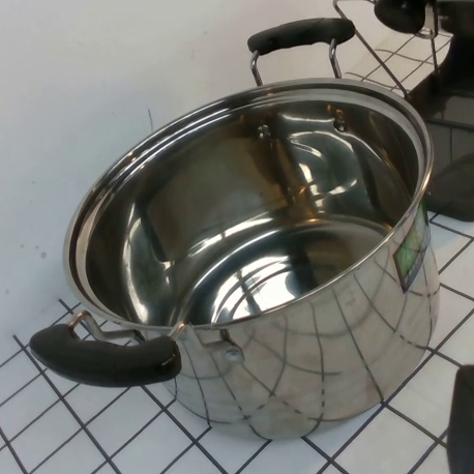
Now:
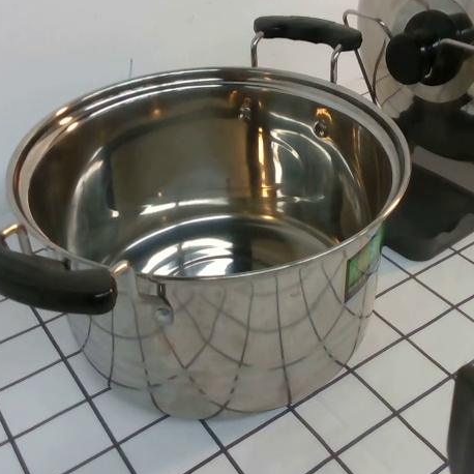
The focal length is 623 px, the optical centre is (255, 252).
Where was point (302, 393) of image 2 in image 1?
[392, 387]
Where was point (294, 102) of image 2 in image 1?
[303, 107]
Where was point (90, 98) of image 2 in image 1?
[116, 168]
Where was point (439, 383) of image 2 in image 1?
out of view
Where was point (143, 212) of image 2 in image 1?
[194, 253]
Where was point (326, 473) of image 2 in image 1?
[434, 460]
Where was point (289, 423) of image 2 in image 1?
[386, 419]
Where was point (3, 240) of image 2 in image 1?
[72, 331]
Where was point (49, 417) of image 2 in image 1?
[164, 468]
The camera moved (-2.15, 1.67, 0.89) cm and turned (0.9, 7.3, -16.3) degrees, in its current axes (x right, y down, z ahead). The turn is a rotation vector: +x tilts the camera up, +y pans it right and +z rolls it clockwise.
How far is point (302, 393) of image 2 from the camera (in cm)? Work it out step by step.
Same point in image 1: (392, 387)
Lens distortion: small
With the camera's turn undone = (392, 387) rotated by (-0.9, -7.3, 16.3) degrees = (268, 417)
Parallax in x = 268 - 302 = -34 px
Pixels from centre = 268 - 255 = 13 px
Depth = (focal length * move right - pixels from centre * move ahead) / parallax = (623 * (-2.15) - 13 * 0.89) / (-34) = (-1339.45 - 11.57) / (-34) = -1351.02 / (-34) = 39.7 cm
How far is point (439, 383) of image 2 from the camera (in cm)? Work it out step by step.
Same point in image 1: out of view, so can't triangulate
Depth: about 40.2 cm
